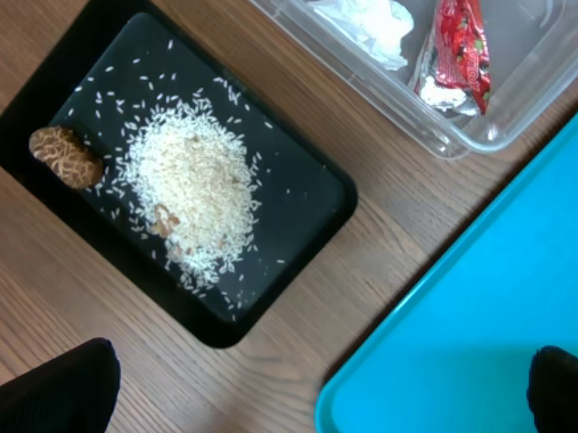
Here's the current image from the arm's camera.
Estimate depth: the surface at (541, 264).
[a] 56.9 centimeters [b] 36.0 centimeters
b
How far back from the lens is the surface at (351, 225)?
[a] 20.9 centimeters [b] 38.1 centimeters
b
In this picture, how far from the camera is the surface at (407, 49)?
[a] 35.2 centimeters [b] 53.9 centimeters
a
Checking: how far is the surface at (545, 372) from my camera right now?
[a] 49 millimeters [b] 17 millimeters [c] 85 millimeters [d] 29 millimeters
c
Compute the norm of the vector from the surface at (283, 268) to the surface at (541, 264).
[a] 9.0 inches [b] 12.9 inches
a
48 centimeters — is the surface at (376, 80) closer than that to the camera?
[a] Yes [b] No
a
